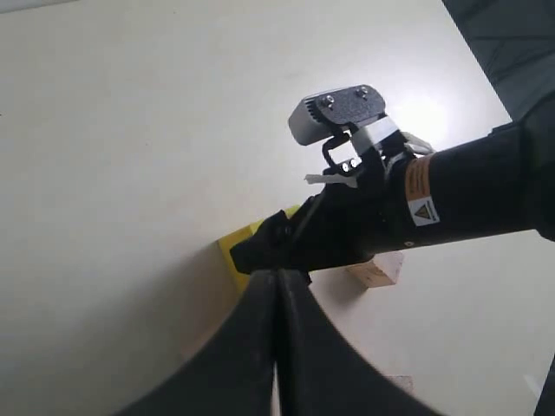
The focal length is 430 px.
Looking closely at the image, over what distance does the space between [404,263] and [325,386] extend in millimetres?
498

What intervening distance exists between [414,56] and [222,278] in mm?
513

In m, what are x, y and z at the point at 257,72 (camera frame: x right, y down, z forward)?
(-0.021, -0.134, 0.493)

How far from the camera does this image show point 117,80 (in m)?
0.390

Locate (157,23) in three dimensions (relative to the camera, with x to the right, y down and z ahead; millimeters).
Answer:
(-120, -166, 434)

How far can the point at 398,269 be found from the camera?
0.466 meters

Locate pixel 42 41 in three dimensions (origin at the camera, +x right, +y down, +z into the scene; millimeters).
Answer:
(-196, -124, 362)

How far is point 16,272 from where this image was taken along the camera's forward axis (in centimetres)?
30.1

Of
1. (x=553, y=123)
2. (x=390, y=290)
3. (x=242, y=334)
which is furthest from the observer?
(x=390, y=290)

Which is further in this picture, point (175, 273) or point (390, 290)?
point (390, 290)

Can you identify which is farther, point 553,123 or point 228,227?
point 228,227

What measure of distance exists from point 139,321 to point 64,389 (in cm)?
6.5

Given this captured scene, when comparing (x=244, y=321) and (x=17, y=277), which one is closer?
(x=244, y=321)

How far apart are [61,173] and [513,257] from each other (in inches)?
25.90

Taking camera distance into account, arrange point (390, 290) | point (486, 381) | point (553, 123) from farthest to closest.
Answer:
point (486, 381), point (390, 290), point (553, 123)

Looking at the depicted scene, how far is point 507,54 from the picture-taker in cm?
220.1

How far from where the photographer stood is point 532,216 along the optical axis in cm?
20.2

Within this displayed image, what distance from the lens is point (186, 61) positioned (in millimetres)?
440

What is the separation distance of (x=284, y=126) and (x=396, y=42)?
31.2 centimetres

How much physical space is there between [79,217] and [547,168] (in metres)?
0.311

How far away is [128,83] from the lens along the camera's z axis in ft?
1.297

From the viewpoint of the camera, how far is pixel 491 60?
2.262m

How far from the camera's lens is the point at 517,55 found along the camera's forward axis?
2169 millimetres
